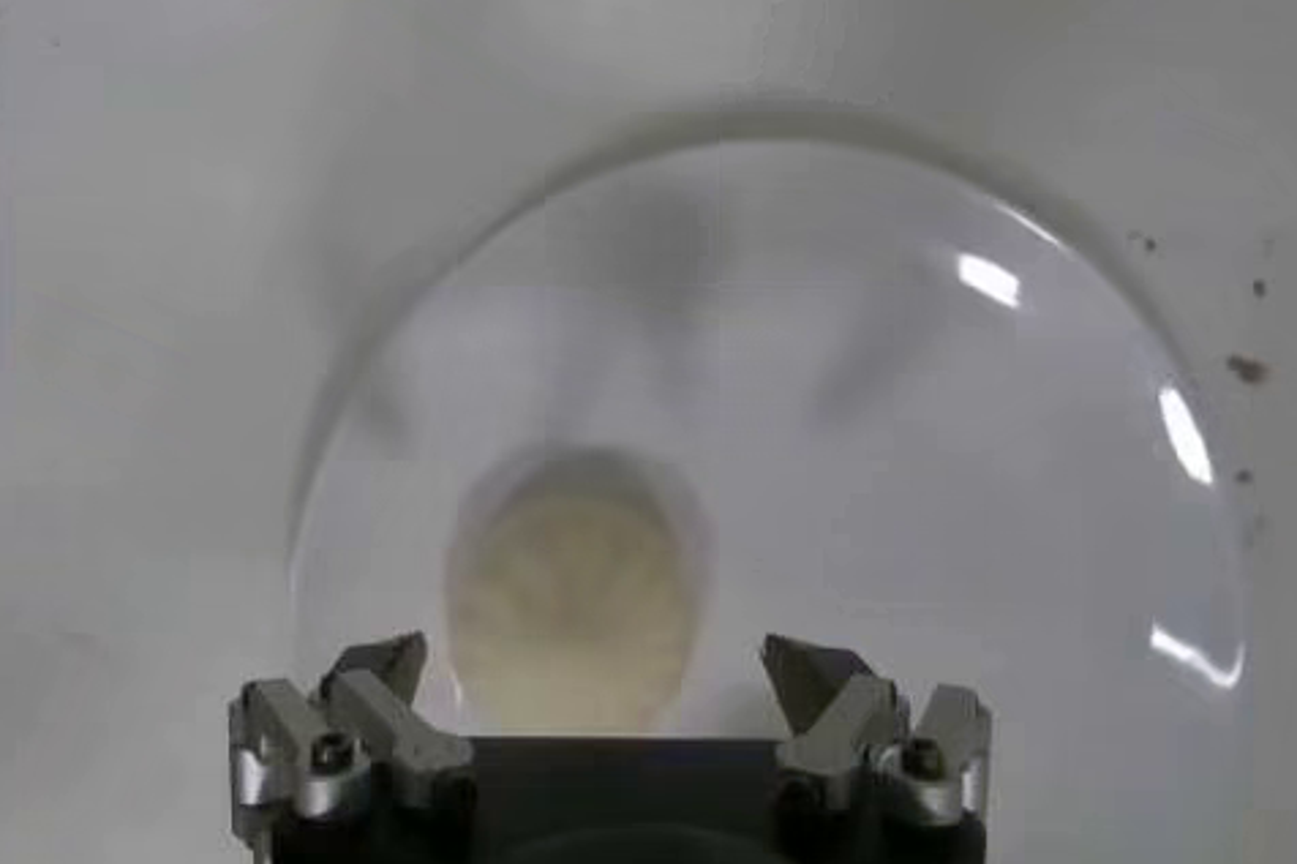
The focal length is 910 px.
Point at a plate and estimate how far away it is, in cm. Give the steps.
Pixel: (777, 317)
Opposite edges: (389, 335), (1247, 656)
Size in pixels = sqrt((1247 - 389)^2 + (656 - 335)^2) = 916 px
Actual size: about 30.7 cm
Distance from the camera = focal length * actual size / size in pixels = 910 * 30.7 / 916 = 30.5 cm
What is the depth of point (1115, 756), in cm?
31.2
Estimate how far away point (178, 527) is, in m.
0.301
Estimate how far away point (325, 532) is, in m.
0.284
